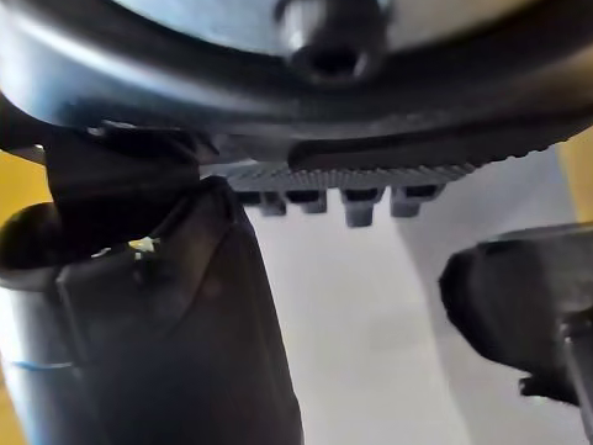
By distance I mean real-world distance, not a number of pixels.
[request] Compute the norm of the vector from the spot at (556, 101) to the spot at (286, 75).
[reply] Roughly 43 millimetres.
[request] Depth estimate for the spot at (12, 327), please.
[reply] Roughly 53 millimetres.
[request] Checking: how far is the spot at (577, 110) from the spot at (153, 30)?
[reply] Roughly 69 millimetres.
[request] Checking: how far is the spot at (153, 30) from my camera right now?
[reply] Roughly 60 millimetres.
